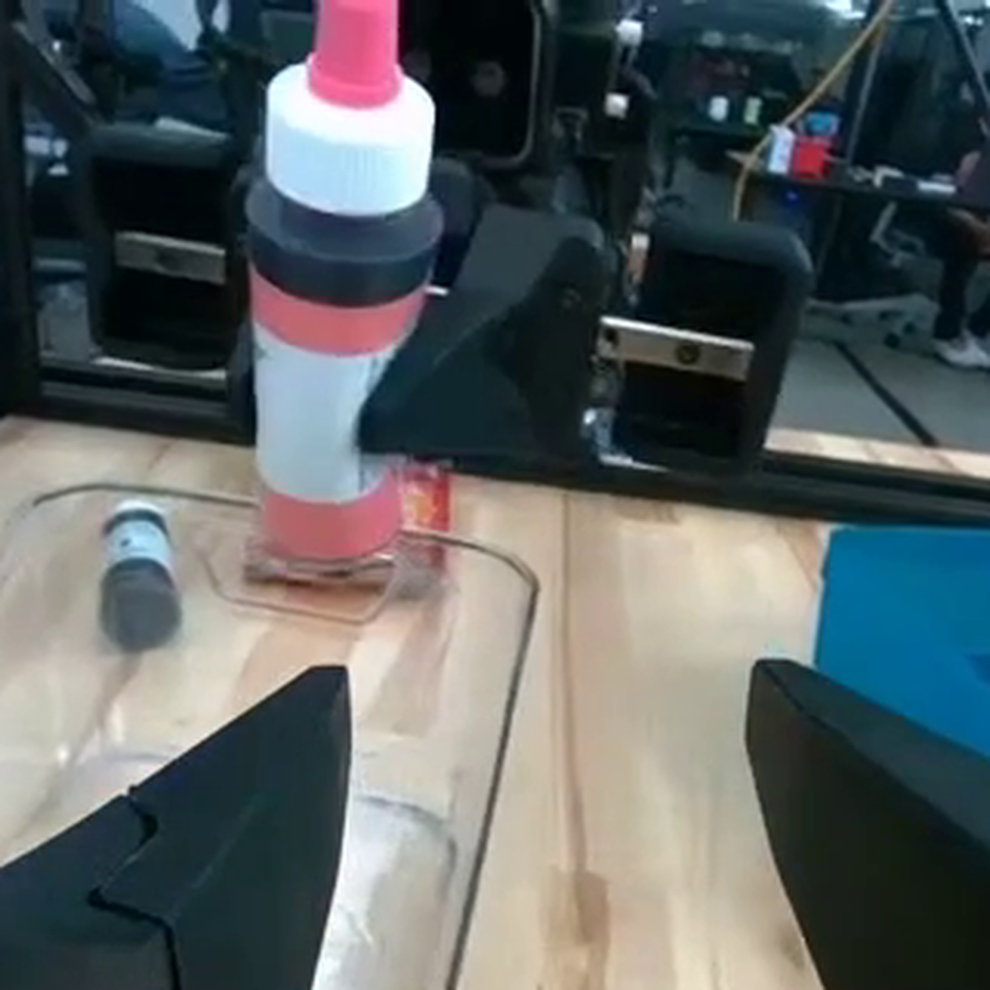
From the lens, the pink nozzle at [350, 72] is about 0.151 metres away.
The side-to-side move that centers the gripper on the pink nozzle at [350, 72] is 0.030 metres to the left.
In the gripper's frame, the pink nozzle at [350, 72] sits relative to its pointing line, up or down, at 0.070 metres up.
